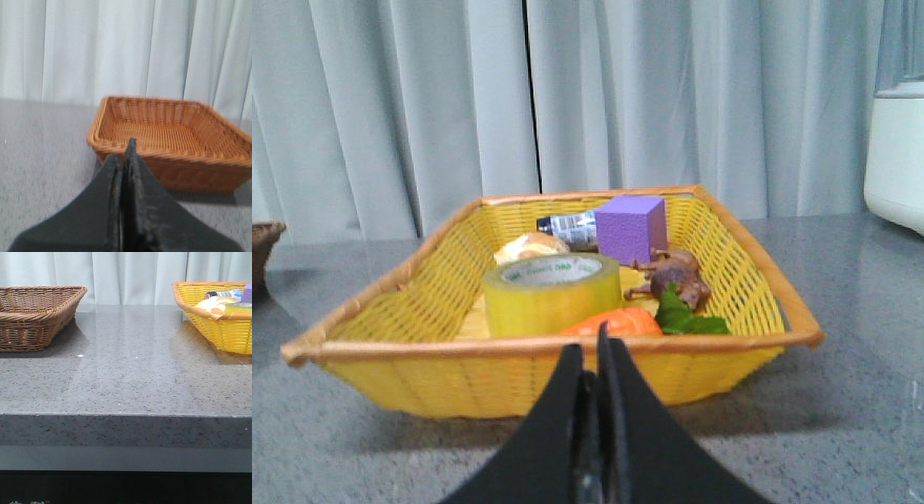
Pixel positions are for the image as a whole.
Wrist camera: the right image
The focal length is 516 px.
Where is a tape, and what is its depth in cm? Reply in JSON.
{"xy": [552, 291], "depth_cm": 36.7}
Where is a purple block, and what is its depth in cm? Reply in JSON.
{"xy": [630, 228], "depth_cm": 53.6}
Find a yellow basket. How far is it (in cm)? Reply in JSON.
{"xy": [387, 363], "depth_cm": 28.5}
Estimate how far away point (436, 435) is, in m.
0.316
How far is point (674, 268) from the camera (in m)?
0.456
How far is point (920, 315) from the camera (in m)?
0.419
